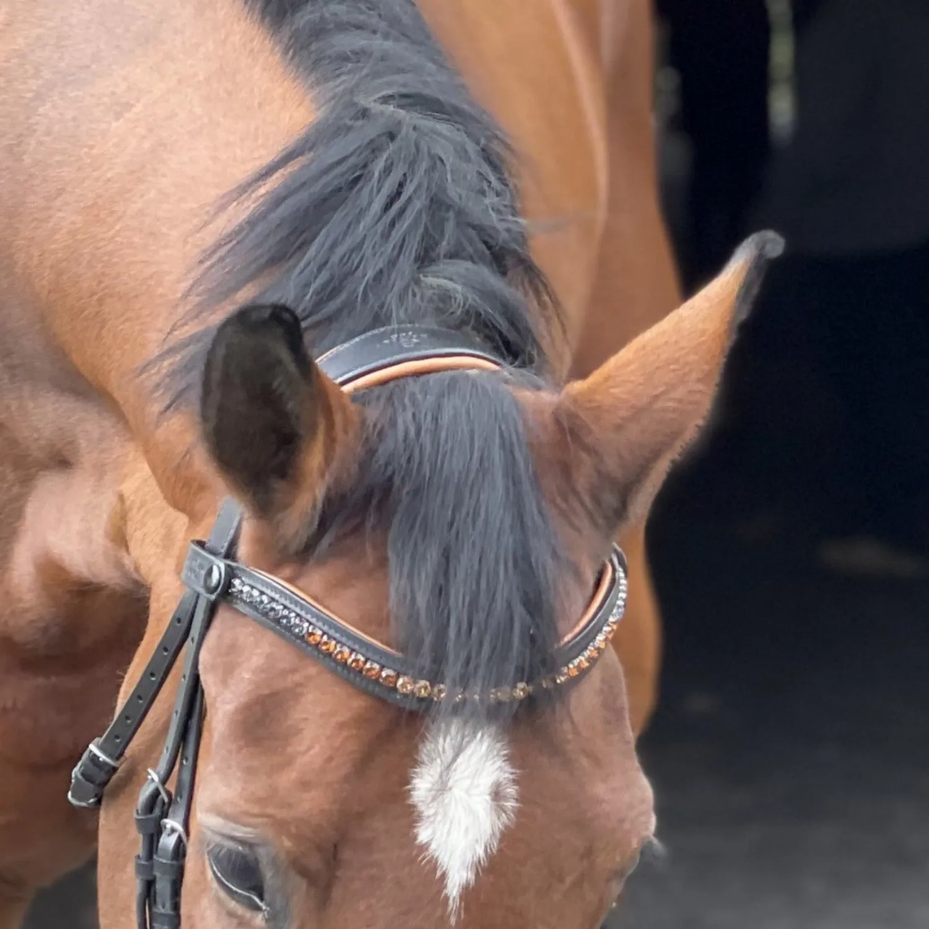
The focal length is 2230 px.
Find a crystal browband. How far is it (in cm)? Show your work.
Pixel: (388, 661)
Edges: (187, 583), (599, 654)
Apparent size = √((599 − 187)² + (654 − 583)²) = 418 px
Actual size ≈ 22.0 cm
Depth = focal length × actual size / apparent size = 2230 × 22.0 / 418 = 117.4 cm
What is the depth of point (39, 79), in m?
1.506
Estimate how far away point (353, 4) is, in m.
1.453
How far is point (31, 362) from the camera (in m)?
1.535
